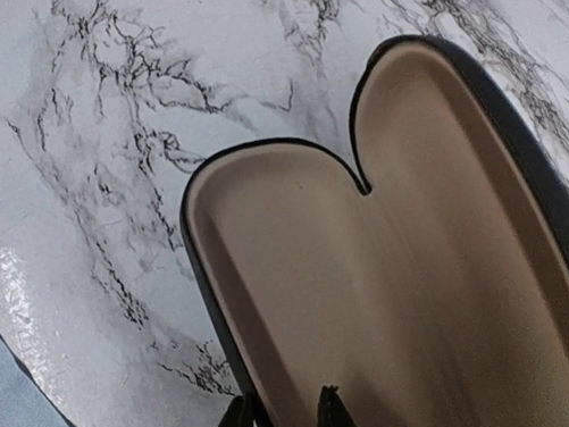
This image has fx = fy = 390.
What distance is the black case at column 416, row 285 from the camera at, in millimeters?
109
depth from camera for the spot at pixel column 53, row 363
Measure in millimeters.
104
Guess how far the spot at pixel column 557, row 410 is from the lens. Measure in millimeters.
69
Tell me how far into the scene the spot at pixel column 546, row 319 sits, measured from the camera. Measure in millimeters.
70
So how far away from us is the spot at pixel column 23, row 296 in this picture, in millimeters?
109
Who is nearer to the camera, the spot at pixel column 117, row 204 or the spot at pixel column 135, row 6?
spot at pixel column 117, row 204
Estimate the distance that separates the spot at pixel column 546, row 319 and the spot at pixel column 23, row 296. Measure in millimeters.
150
